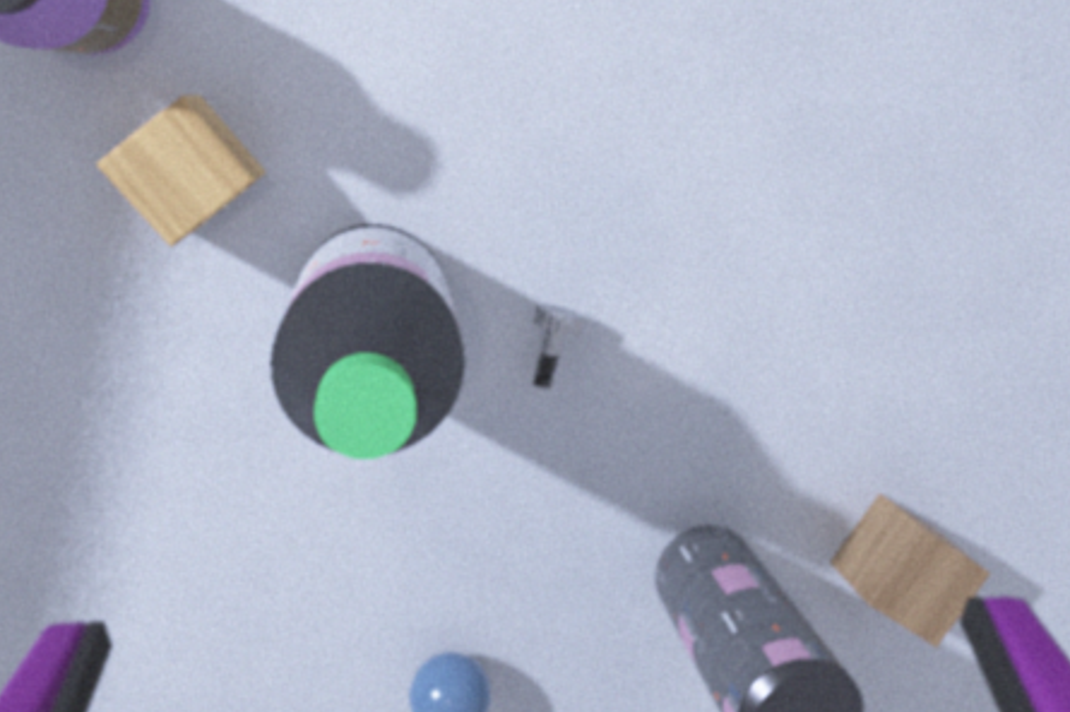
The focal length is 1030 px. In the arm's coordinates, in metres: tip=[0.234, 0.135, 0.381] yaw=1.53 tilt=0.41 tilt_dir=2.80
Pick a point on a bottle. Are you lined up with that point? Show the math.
Bottle: at (369, 337)
Where the gripper would land: (427, 225)
Offset right in the image ≈ -0.025 m
Offset up in the image ≈ -0.015 m
Image right, in the arm's axes = (cos(yaw), sin(yaw)) = (cos(1.53), sin(1.53)) = (0.041, 0.999)
Image up, in the arm's axes = (-sin(yaw), cos(yaw)) = (-0.999, 0.041)
Move = offset right × image right + offset up × image up = -0.025 × (0.041, 0.999) + (-0.015) × (-0.999, 0.041) = (0.014, -0.026) m
New position = tip + move = (0.234, 0.135) + (0.014, -0.026) = (0.248, 0.109) m
Length of the move = √(0.014² + (-0.026)²) = 0.030 m
Lined up (within 0.02 m)? 0.030 ≥ 0.02, so no
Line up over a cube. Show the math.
Cube: at (181, 167)
Where the gripper would land: (427, 225)
Offset right in the image ≈ -0.100 m
Offset up in the image ≈ 0.034 m
Image right, in the arm's axes = (cos(yaw), sin(yaw)) = (cos(1.53), sin(1.53)) = (0.041, 0.999)
Image up, in the arm's axes = (-sin(yaw), cos(yaw)) = (-0.999, 0.041)
Move = offset right × image right + offset up × image up = -0.100 × (0.041, 0.999) + 0.034 × (-0.999, 0.041) = (-0.038, -0.099) m
New position = tip + move = (0.234, 0.135) + (-0.038, -0.099) = (0.196, 0.036) m
Length of the move = √((-0.038)² + (-0.099)²) = 0.106 m
Lined up already (within 0.02 m)? 0.106 ≥ 0.02, so no
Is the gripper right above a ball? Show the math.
Ball: at (450, 696)
Where the gripper would land: (427, 225)
Offset right in the image ≈ 0.002 m
Offset up in the image ≈ -0.218 m
Image right, in the arm's axes = (cos(yaw), sin(yaw)) = (cos(1.53), sin(1.53)) = (0.041, 0.999)
Image up, in the arm's axes = (-sin(yaw), cos(yaw)) = (-0.999, 0.041)
Move = offset right × image right + offset up × image up = 0.002 × (0.041, 0.999) + (-0.218) × (-0.999, 0.041) = (0.218, -0.007) m
New position = tip + move = (0.234, 0.135) + (0.218, -0.007) = (0.452, 0.128) m
Length of the move = √(0.218² + (-0.007)²) = 0.218 m
Lined up (within 0.02 m)? 0.218 ≥ 0.02, so no
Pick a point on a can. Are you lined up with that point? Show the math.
Can: at (758, 657)
Where the gripper would land: (427, 225)
Offset right in the image ≈ 0.121 m
Offset up in the image ≈ -0.162 m
Image right, in the arm's axes = (cos(yaw), sin(yaw)) = (cos(1.53), sin(1.53)) = (0.041, 0.999)
Image up, in the arm's axes = (-sin(yaw), cos(yaw)) = (-0.999, 0.041)
Move = offset right × image right + offset up × image up = 0.121 × (0.041, 0.999) + (-0.162) × (-0.999, 0.041) = (0.167, 0.114) m
New position = tip + move = (0.234, 0.135) + (0.167, 0.114) = (0.401, 0.249) m
Length of the move = √(0.167² + 0.114²) = 0.202 m
Lined up (within 0.02 m)? 0.202 ≥ 0.02, so no
